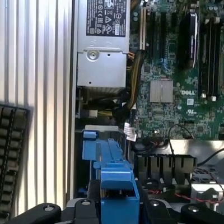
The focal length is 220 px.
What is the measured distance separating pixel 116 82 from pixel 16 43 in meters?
0.276

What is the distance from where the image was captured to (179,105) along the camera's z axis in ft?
1.451

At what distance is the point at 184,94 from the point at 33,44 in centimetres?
32.3

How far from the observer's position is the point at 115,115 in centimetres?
37.3

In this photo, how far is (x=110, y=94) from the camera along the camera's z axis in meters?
0.360

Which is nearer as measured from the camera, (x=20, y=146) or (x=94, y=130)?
(x=94, y=130)

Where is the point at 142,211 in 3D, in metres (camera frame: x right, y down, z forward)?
(0.016, 0.051, 0.112)

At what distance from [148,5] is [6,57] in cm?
30.4

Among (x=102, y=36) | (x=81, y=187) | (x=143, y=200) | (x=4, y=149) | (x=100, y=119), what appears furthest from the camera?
(x=4, y=149)

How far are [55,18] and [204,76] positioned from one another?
1.041 feet

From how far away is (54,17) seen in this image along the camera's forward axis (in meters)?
0.449

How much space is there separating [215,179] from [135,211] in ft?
1.075

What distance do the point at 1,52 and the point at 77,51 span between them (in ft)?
0.813

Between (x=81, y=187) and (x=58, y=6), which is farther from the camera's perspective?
(x=58, y=6)

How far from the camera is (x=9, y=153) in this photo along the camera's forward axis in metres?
0.410

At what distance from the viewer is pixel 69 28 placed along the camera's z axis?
452 mm

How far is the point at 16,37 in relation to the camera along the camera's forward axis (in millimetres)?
445

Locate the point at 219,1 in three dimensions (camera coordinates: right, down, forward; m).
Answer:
(0.208, -0.213, 0.443)

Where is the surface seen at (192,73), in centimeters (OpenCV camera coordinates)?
(15.9, -7.7, 44.7)

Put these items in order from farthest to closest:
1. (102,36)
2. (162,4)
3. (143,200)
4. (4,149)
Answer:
(162,4)
(4,149)
(102,36)
(143,200)

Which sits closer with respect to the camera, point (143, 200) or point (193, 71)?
point (143, 200)

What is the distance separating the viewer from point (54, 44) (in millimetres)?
451

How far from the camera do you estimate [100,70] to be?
28.7 centimetres
